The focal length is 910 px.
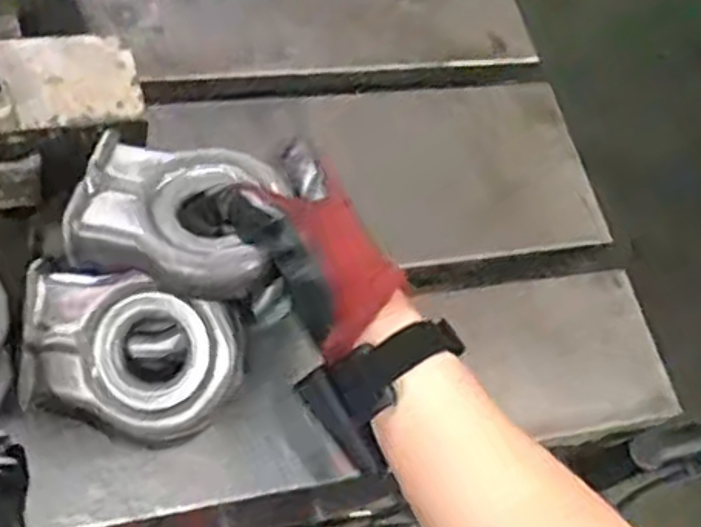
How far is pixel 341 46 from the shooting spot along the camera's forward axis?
2.546 ft

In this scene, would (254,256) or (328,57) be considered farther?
(328,57)

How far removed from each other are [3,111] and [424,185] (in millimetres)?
333

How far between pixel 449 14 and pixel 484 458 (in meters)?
0.483

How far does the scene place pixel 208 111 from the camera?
0.691 meters

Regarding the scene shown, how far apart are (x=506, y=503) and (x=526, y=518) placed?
0.038 ft

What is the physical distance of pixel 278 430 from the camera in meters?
0.582

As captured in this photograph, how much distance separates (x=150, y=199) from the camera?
0.516 metres

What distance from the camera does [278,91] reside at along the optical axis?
0.720 meters

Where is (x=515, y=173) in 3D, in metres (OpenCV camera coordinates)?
(0.133, -0.073, 0.743)

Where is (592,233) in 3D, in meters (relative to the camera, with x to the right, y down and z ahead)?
(0.193, -0.024, 0.734)

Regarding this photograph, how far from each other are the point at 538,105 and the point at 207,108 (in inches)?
10.56

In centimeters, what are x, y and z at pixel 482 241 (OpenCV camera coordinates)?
(10.6, -1.8, 73.4)

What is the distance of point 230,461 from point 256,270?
14.3cm

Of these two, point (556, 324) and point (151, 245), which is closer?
point (151, 245)

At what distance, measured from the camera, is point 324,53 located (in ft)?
2.514

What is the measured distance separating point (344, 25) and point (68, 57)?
0.293 meters

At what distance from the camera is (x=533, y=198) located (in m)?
0.741

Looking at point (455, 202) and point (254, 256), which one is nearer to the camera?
point (254, 256)

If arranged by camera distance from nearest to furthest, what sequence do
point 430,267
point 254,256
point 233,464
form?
point 254,256 → point 233,464 → point 430,267

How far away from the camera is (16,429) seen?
1.774ft

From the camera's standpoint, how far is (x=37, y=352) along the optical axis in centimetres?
51.2

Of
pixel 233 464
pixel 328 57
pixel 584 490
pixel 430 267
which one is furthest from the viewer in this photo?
pixel 328 57
